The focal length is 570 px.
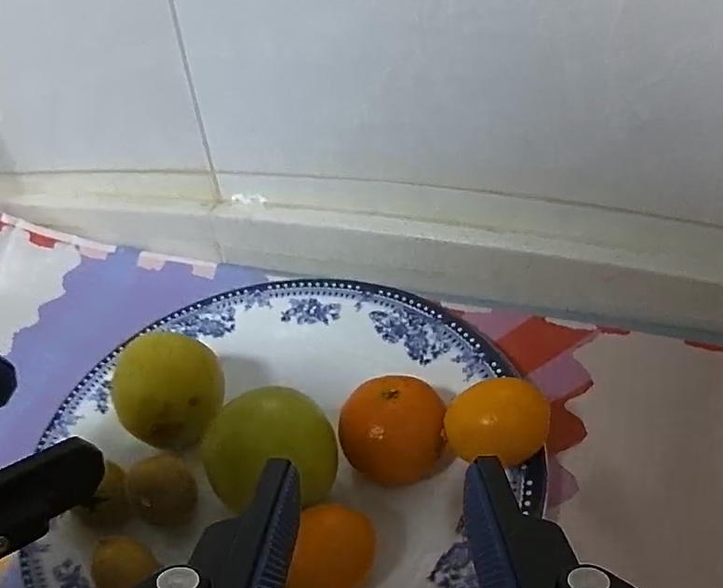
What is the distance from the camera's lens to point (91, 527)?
197mm

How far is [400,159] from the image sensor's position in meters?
0.264

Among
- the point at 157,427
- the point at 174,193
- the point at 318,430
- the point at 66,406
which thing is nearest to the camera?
the point at 318,430

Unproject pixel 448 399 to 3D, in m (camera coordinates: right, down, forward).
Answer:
(0.036, 0.044, 0.232)

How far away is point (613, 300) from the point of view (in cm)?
24.6

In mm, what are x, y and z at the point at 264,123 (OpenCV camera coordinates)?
(-49, -86, 279)

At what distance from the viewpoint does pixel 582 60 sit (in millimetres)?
201

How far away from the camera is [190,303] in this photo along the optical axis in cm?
31.1

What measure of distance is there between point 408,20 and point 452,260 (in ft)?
0.372

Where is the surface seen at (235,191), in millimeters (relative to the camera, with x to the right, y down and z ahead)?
(-71, -58, 314)

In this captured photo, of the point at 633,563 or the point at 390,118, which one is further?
the point at 390,118

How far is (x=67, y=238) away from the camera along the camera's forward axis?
0.370 m

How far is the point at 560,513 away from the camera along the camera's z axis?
192 millimetres

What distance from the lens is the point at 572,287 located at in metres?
0.251

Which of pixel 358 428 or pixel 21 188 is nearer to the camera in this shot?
pixel 358 428

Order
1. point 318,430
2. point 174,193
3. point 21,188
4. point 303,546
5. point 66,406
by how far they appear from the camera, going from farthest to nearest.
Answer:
point 21,188, point 174,193, point 66,406, point 318,430, point 303,546

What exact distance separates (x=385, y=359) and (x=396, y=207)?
2.98 inches

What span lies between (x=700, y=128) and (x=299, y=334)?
0.673ft

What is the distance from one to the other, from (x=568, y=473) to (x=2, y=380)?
8.09 inches

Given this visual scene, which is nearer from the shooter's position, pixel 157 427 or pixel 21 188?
pixel 157 427

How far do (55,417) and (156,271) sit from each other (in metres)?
0.120

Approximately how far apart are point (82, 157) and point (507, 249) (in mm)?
280

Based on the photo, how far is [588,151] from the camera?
224 millimetres
